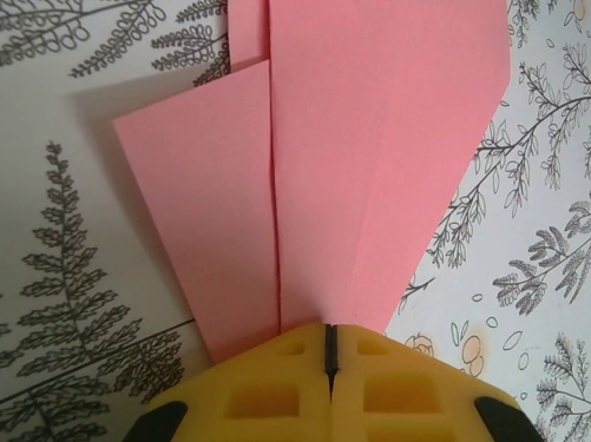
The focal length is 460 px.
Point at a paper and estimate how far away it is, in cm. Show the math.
Position in the image: (197, 146)
Edge pixels: (189, 90), (277, 313)
Size in the image = √((277 - 189)² + (313 - 90)²) = 240 px
Physical size ≈ 4.4 cm
Distance = focal length × physical size / size in the image = 460 × 4.4 / 240 = 8.4 cm
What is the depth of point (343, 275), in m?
0.099
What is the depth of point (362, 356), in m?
0.077
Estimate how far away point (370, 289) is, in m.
0.105
